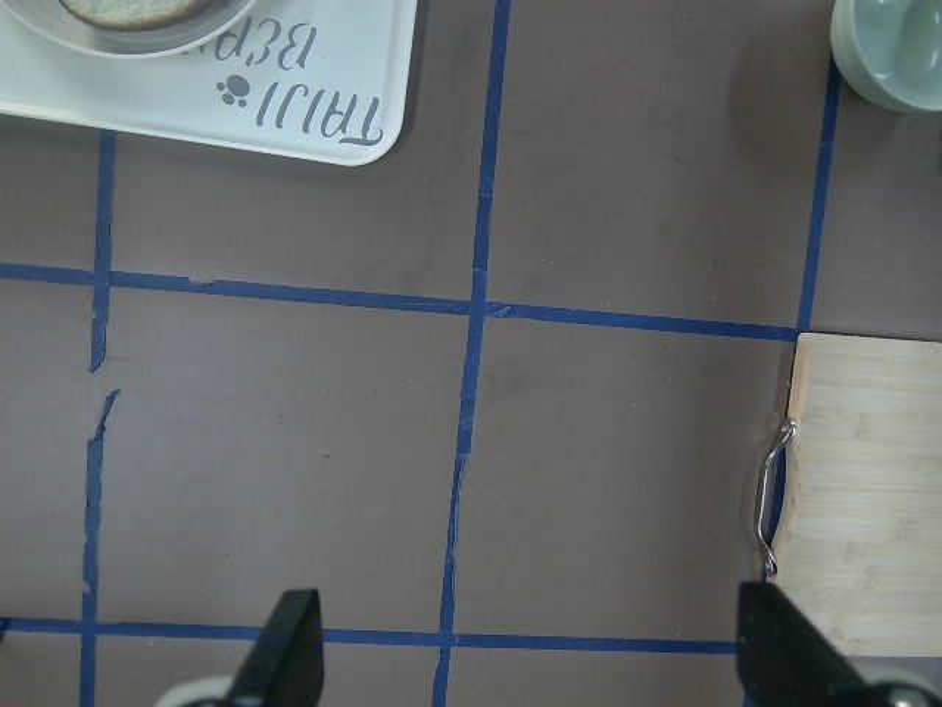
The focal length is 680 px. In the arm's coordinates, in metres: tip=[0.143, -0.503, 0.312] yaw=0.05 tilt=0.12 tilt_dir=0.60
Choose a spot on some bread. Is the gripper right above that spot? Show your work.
Bread: at (125, 21)
Spot straight below the gripper: (446, 416)
Offset right in the image ≈ -0.191 m
Offset up in the image ≈ 0.253 m
Image right, in the arm's axes = (cos(yaw), sin(yaw)) = (cos(0.05), sin(0.05)) = (0.999, 0.050)
Image up, in the arm's axes = (-sin(yaw), cos(yaw)) = (-0.050, 0.999)
Move = offset right × image right + offset up × image up = -0.191 × (0.999, 0.050) + 0.253 × (-0.050, 0.999) = (-0.203, 0.243) m
Goal = tip + move = (0.143, -0.503) + (-0.203, 0.243) = (-0.060, -0.260) m
Distance to move = √((-0.203)² + 0.243²) = 0.317 m
Lined up (within 0.02 m)? 0.317 ≥ 0.02, so no
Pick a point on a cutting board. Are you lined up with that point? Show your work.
Cutting board: at (858, 538)
Spot straight below the gripper: (446, 416)
Offset right in the image ≈ 0.301 m
Offset up in the image ≈ -0.100 m
Image right, in the arm's axes = (cos(yaw), sin(yaw)) = (cos(0.05), sin(0.05)) = (0.999, 0.050)
Image up, in the arm's axes = (-sin(yaw), cos(yaw)) = (-0.050, 0.999)
Move = offset right × image right + offset up × image up = 0.301 × (0.999, 0.050) + (-0.100) × (-0.050, 0.999) = (0.306, -0.085) m
Goal = tip + move = (0.143, -0.503) + (0.306, -0.085) = (0.449, -0.588) m
Distance to move = √(0.306² + (-0.085)²) = 0.318 m
Lined up (within 0.02 m)? 0.318 ≥ 0.02, so no
